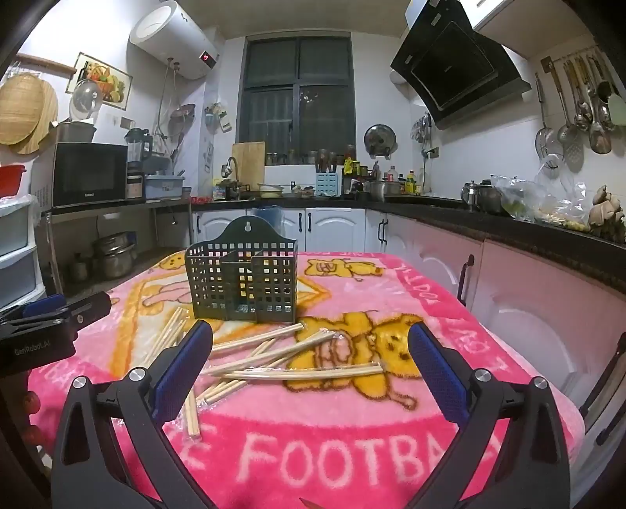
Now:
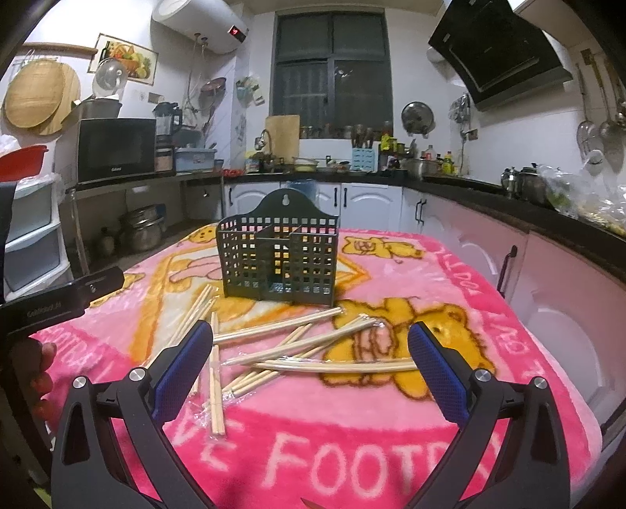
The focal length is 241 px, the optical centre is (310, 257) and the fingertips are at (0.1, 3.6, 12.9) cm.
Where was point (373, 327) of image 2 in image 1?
[332, 339]
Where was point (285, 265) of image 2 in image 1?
[249, 287]
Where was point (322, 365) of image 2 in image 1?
[286, 373]
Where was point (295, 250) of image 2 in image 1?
[257, 273]
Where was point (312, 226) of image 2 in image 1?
[273, 250]
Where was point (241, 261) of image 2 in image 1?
[209, 285]
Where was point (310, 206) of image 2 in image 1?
[270, 231]
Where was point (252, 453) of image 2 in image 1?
[226, 452]
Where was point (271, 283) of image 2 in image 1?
[237, 305]
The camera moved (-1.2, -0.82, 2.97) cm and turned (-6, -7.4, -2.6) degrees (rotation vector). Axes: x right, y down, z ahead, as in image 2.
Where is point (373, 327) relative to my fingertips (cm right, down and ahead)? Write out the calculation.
Same point in image 1: (332, 339)
Lens distortion: too large to triangulate
Depth ~ 29.6 cm
Right of the camera ~ 8.1 cm
Down from the camera ~ 9.0 cm
From the fingertips = (right, down, depth) - fingertips = (8.1, 9.0, 29.6) - (0.1, 3.6, 12.9) = (8.0, 5.4, 16.7) cm
Is that point where the fingertips would close? no
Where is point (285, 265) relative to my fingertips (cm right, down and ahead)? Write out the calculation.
Same point in image 1: (249, 287)
Lens distortion: small
Without the rotation = (249, 287) rotated by (6, 7.4, 2.6) degrees = (281, 259)
Parallax in y = 259 - 265 = -6 px, too small to triangulate
Depth ~ 33.3 cm
Right of the camera = (x - centre x) * depth / focal length = (285 - 310) * 33.3 / 241 = -3.5 cm
Down from the camera = (y - centre y) * depth / focal length = (265 - 257) * 33.3 / 241 = 1.1 cm
From the fingertips = (right, down, depth) - fingertips = (-3.5, 1.1, 33.3) - (0.1, 3.6, 12.9) = (-3.6, -2.5, 20.4) cm
Is that point where the fingertips would close? no
